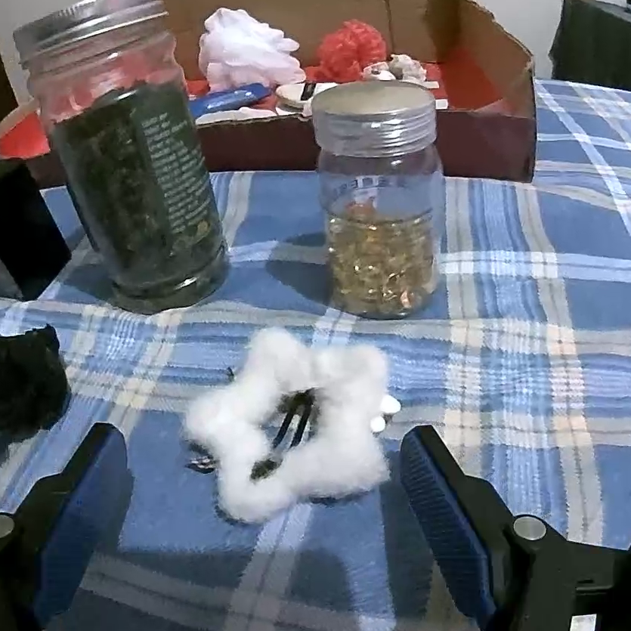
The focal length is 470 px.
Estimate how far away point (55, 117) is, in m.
0.143
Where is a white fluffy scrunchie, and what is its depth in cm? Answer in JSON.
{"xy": [341, 461], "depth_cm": 11.5}
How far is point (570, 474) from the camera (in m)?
0.107
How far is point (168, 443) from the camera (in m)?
0.146
